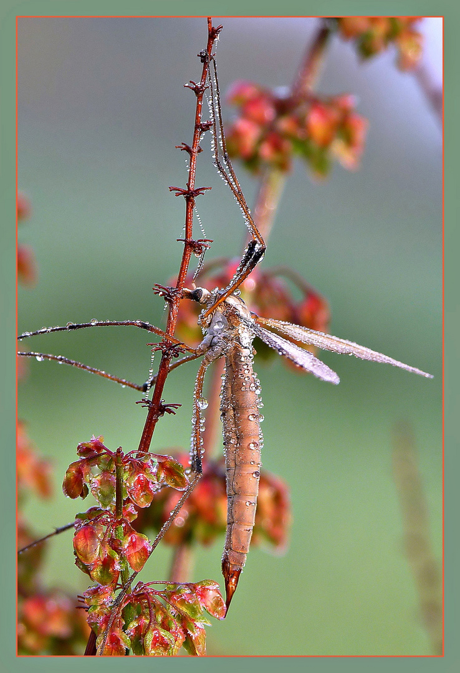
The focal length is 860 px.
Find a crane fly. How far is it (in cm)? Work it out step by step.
Location: (237, 375)
Edge pixels: (212, 60), (229, 601)
Size in pixels = √((229 - 212)² + (601 - 60)²) = 541 px
Physical size ≈ 4.4 cm
Depth = focal length · physical size / size in pixels = 860 · 4.4 / 541 = 7.0 cm
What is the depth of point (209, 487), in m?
0.08
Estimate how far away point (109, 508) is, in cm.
5.5
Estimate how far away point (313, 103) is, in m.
0.09
